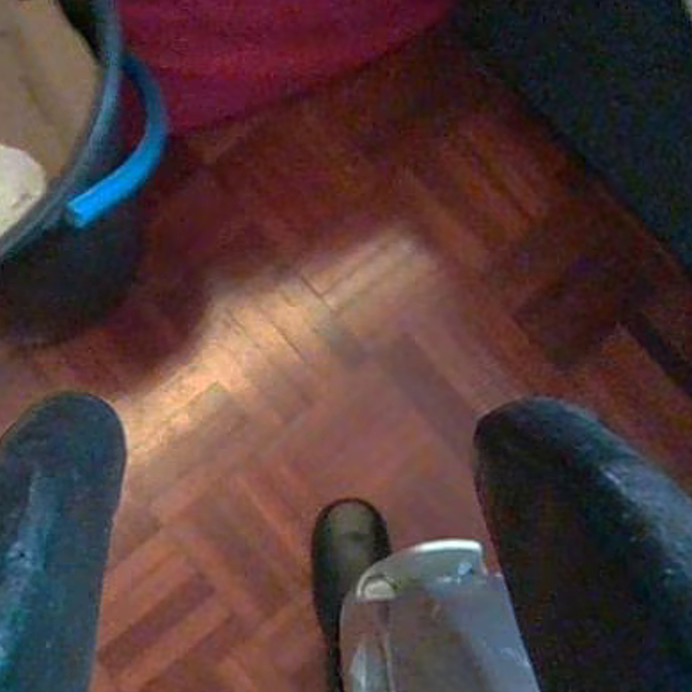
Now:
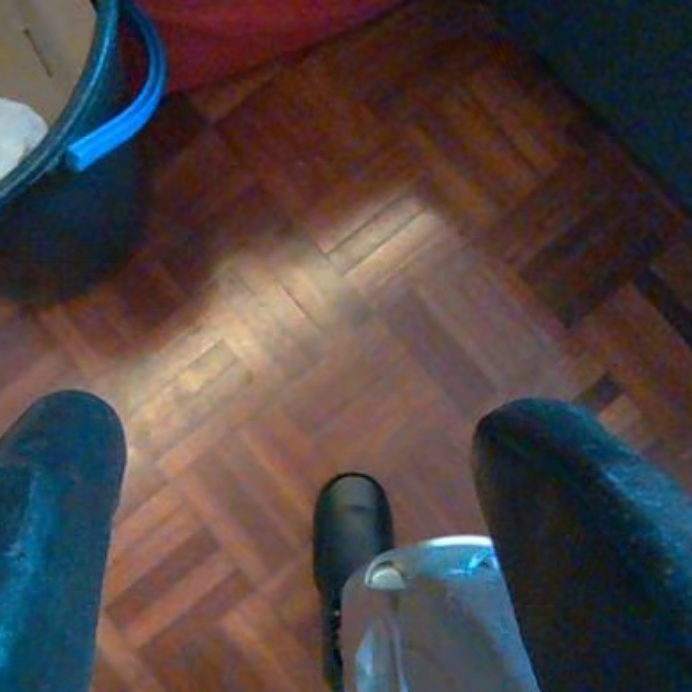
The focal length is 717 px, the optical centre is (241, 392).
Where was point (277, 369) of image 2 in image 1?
[272, 411]
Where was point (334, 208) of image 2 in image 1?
[328, 250]
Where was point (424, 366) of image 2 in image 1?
[419, 409]
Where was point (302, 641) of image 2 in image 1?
[297, 688]
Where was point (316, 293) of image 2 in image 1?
[311, 335]
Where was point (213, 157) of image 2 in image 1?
[208, 198]
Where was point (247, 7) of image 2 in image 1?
[243, 54]
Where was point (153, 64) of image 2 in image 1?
[151, 115]
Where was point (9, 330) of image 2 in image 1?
[2, 371]
